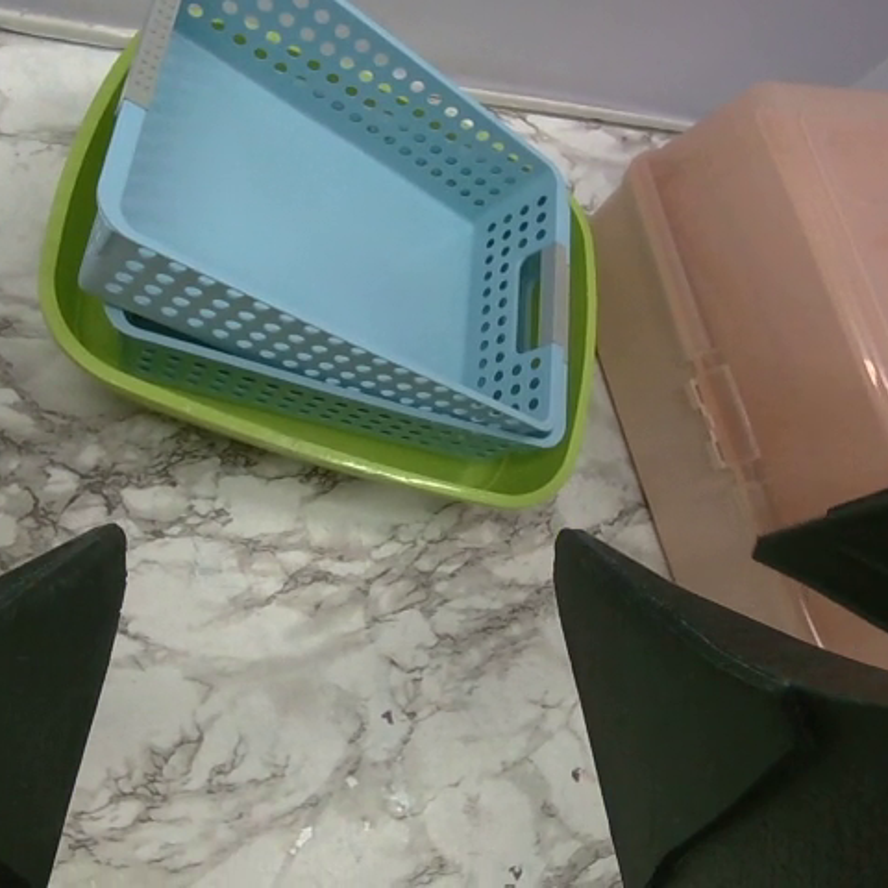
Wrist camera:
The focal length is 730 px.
### Which direction, right or left, would a robot push the blue basket at (x=317, y=211) to get it to the green tray at (x=518, y=480)?
right

### Which direction on screen, down or up, brings the green tray at (x=518, y=480) to the blue basket at (x=317, y=211)?
up

